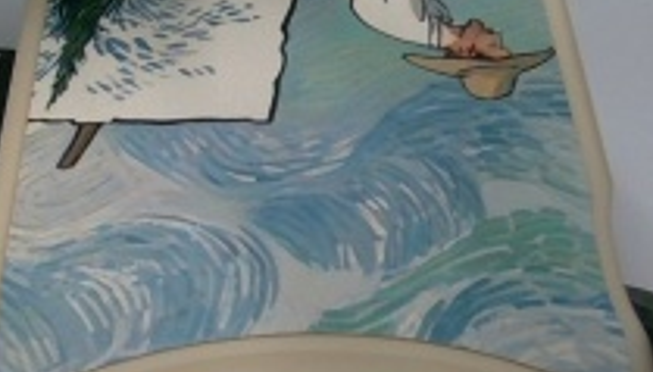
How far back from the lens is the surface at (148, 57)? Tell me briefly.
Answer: The surface at (148, 57) sits 3.2 inches from the camera.
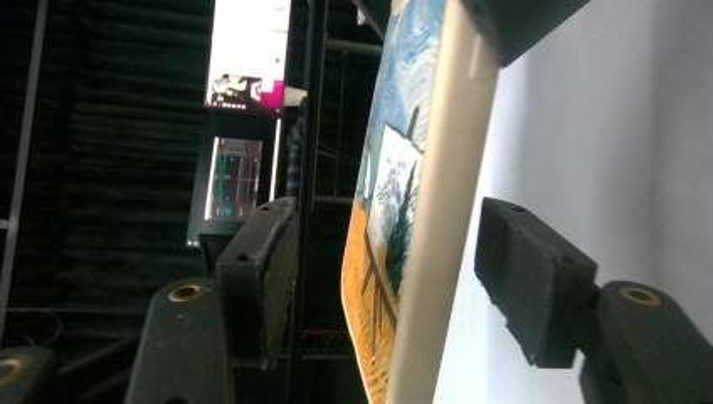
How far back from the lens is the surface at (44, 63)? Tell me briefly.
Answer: The surface at (44, 63) sits 70.1 inches from the camera.
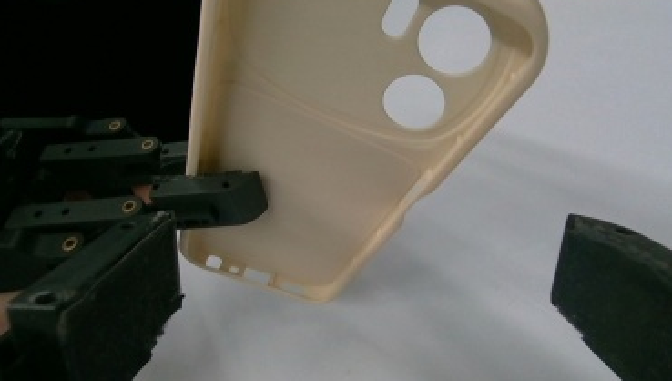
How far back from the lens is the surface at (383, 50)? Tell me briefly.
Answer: The surface at (383, 50) sits 4.3 inches from the camera.
